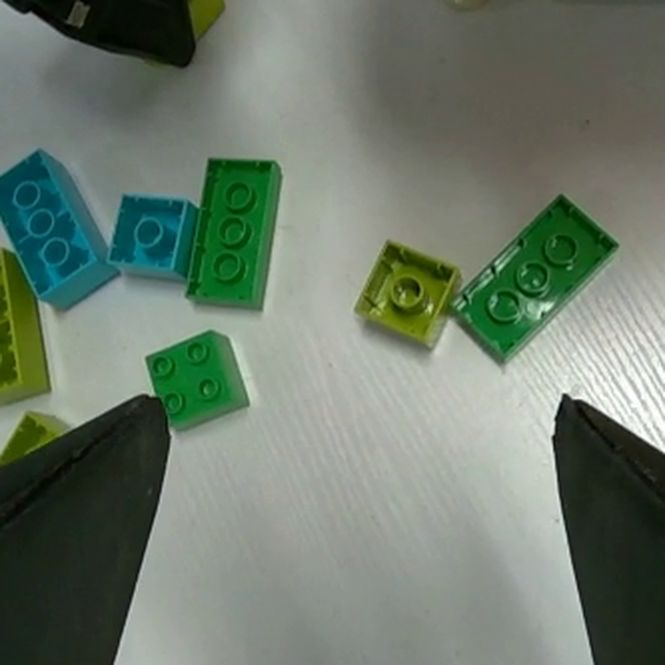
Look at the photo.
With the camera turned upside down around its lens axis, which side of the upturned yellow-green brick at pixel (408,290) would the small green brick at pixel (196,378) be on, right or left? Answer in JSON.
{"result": "right"}
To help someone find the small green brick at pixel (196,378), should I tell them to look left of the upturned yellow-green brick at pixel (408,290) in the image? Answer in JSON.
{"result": "yes"}
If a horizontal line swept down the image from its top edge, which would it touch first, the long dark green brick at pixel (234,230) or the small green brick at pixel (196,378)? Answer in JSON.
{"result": "the long dark green brick"}
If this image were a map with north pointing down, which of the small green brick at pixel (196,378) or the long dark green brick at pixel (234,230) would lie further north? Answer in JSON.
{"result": "the small green brick"}
